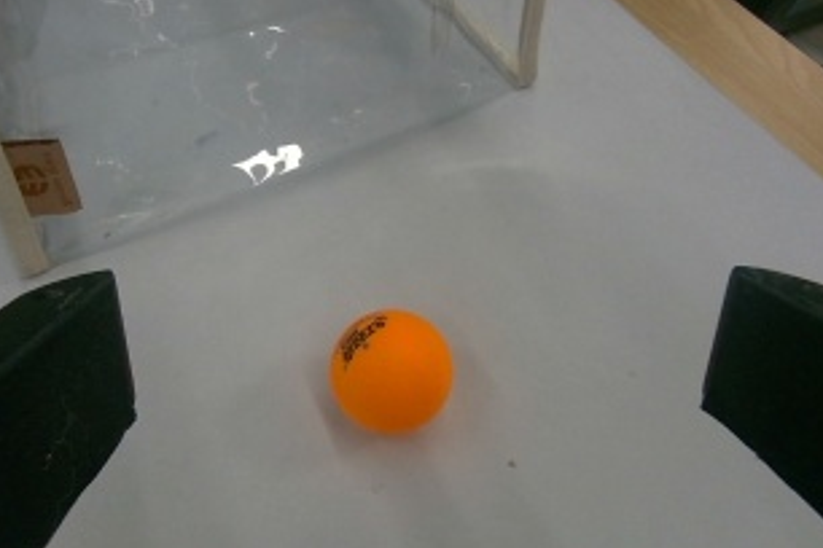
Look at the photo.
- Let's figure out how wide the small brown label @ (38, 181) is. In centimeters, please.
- 1.9 cm
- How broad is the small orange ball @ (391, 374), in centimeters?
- 3.9 cm
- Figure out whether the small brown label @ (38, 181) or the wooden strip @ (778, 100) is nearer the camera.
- the small brown label
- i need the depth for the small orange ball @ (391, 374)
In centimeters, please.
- 17.7 cm
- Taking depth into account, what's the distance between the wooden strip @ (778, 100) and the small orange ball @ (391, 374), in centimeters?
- 29.5 cm
